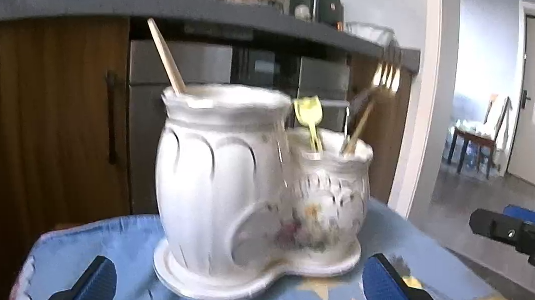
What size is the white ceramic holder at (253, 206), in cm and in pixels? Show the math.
True span ≈ 15.1 cm
Edge pixels: (253, 296), (270, 90)
Span in the image = sqrt((270 - 253)^2 + (296 - 90)^2) = 207 px
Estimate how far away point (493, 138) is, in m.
2.228
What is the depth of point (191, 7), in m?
0.462
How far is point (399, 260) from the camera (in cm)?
28.0
